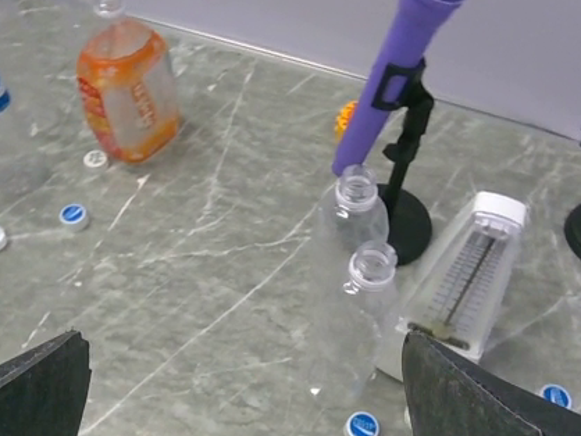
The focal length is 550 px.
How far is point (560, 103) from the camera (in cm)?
71.7
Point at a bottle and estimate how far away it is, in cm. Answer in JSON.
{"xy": [125, 78], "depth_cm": 58.8}
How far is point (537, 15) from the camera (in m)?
0.642
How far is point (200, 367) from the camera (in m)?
0.544
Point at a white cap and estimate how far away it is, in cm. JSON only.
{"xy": [360, 429], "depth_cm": 49.9}
